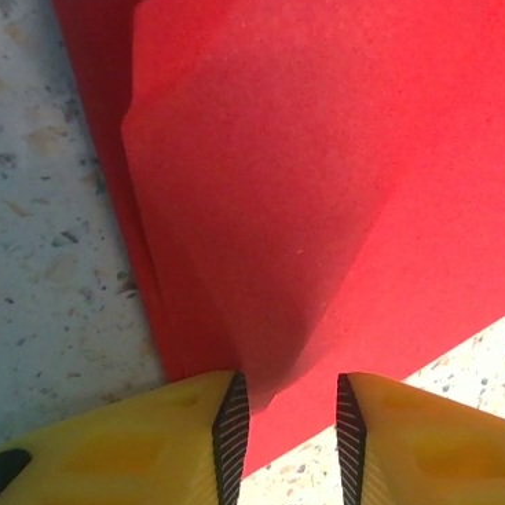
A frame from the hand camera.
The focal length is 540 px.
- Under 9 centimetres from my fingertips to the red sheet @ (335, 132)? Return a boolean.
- true
